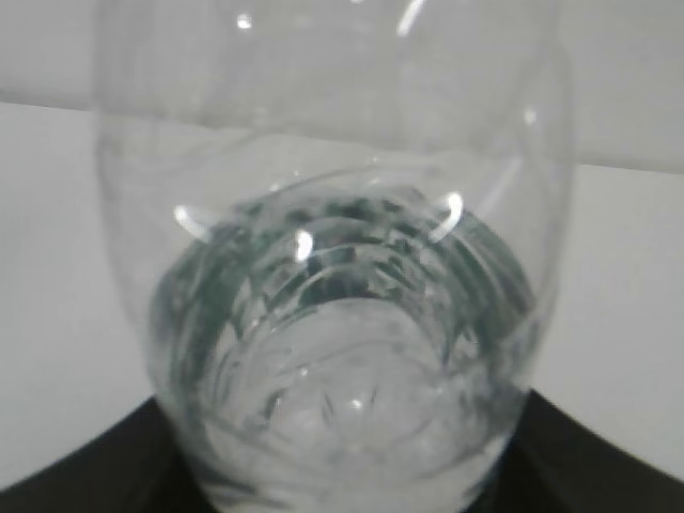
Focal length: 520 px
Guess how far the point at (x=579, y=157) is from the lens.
48.6cm
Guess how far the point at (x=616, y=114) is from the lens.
45.2cm
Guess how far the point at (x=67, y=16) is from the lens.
49.3cm
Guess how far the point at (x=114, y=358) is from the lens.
28.4cm
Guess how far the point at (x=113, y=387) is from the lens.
26.8cm
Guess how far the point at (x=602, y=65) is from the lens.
42.9cm
